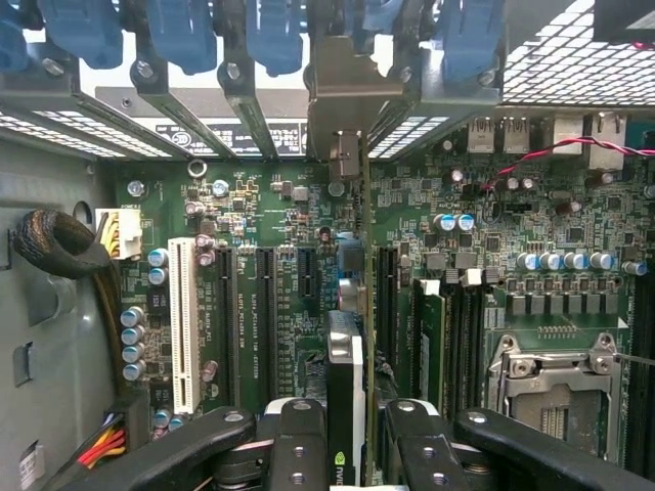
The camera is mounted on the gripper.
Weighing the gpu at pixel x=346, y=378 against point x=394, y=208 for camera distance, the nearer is the gpu at pixel x=346, y=378.
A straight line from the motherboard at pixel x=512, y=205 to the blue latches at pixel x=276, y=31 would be 17 cm long.
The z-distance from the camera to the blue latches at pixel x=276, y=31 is 8 cm.
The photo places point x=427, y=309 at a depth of 20 cm.
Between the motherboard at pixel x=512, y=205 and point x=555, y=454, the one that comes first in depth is point x=555, y=454.
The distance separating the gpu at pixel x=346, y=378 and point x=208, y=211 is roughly 12 cm.
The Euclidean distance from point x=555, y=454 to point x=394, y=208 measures 14 cm.
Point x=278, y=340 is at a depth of 21 cm.
